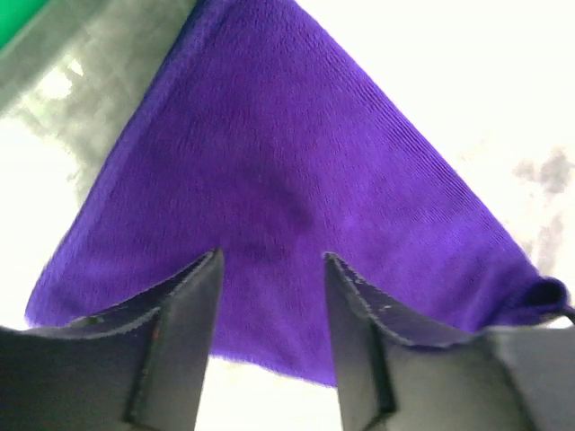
<question>Distance between pixel [549, 147] and pixel [84, 292] please
In millimetres, please. Just the number.</question>
<answer>281</answer>
<question>From the camera, how far is pixel [98, 133] in millimetres? Just the number.</question>
<answer>121</answer>
<question>how far away is pixel [117, 55] from pixel [52, 249]
In millimetres, please. Just the number.</question>
<answer>74</answer>
<question>Give the depth of pixel [117, 55] relative to the camera. In millimetres, please. Just the number.</question>
<answer>115</answer>
<question>need distance pixel [287, 140] to pixel [545, 58]
In millimetres, please. Just the number.</question>
<answer>164</answer>
<question>Work out how far pixel [545, 58] is from the camera's viewpoint. In millimetres, please. Just the number.</question>
<answer>197</answer>
<question>For pixel [287, 140] and pixel [549, 147], whose distance to the camera is larger?</question>
<answer>pixel [549, 147]</answer>
<question>Looking at this photo, what's the depth of pixel [84, 292] in millimetres? Just the number.</question>
<answer>140</answer>
